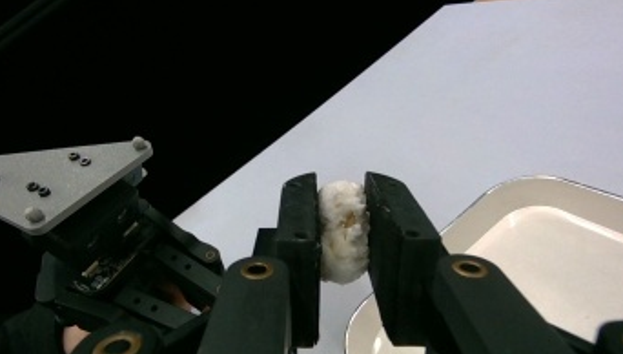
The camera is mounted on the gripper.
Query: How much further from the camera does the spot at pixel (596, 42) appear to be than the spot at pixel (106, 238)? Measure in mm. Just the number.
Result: 126
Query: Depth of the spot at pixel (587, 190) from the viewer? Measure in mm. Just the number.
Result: 198
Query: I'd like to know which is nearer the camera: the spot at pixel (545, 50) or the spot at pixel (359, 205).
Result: spot at pixel (359, 205)
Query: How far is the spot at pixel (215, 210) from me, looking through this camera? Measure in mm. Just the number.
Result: 473
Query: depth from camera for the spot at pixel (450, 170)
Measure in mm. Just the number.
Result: 297
